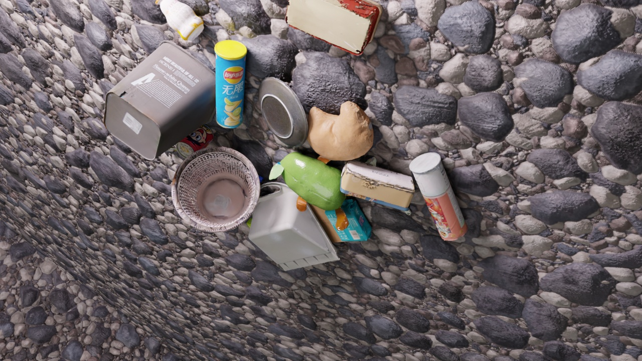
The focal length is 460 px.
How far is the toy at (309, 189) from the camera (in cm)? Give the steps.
Edge pixels: (283, 158), (348, 224)
Physical size across the line of sight ≈ 23.9 cm
Size in the image = √((348 - 283)² + (224 - 158)²) = 93 px
Distance from the camera = focal length · physical size / size in the image = 460 · 23.9 / 93 = 118.2 cm
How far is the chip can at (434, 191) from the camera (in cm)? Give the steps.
Edge pixels: (421, 154), (459, 238)
Physical size across the line of sight ≈ 21.2 cm
Size in the image = √((459 - 421)² + (238 - 154)²) = 92 px
Distance from the camera = focal length · physical size / size in the image = 460 · 21.2 / 92 = 106.0 cm
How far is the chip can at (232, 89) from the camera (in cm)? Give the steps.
Edge pixels: (230, 40), (230, 128)
Physical size across the line of sight ≈ 21.3 cm
Size in the image = 128 - 40 = 88 px
Distance from the camera = focal length · physical size / size in the image = 460 · 21.3 / 88 = 111.3 cm
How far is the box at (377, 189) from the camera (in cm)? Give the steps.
Edge pixels: (341, 174), (413, 196)
Physical size across the line of sight ≈ 17.5 cm
Size in the image = √((413 - 341)² + (196 - 174)²) = 75 px
Distance from the camera = focal length · physical size / size in the image = 460 · 17.5 / 75 = 107.3 cm
